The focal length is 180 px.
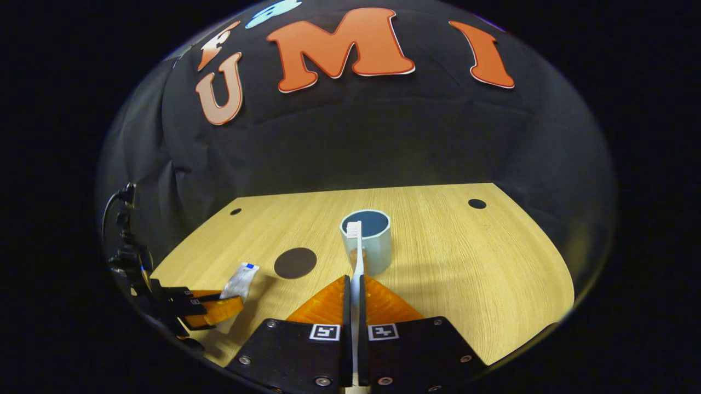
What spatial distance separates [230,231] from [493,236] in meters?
0.705

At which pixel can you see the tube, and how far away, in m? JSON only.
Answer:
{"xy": [240, 280], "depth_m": 0.224}

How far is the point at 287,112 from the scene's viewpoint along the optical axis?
1.357ft

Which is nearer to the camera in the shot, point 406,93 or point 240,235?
point 406,93

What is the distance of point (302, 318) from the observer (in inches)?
3.05

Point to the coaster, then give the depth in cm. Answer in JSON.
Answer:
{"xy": [295, 262], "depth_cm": 31.6}

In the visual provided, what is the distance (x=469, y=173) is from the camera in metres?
0.460

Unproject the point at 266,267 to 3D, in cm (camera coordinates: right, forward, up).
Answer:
(-17.8, 30.8, -15.5)

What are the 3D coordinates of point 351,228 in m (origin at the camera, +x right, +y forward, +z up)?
(-0.001, 0.191, -0.033)

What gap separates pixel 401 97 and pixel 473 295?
484 mm

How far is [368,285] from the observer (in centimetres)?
12.4

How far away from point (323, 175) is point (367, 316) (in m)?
0.520

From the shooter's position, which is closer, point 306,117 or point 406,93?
point 406,93

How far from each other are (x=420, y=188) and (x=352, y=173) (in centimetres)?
21.9

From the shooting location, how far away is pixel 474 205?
1.258ft

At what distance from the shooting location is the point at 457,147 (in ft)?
1.335

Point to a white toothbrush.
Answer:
[358,257]

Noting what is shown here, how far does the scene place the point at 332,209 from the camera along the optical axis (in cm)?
48.8

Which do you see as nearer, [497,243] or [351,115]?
[497,243]

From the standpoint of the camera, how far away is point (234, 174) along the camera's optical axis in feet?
2.025
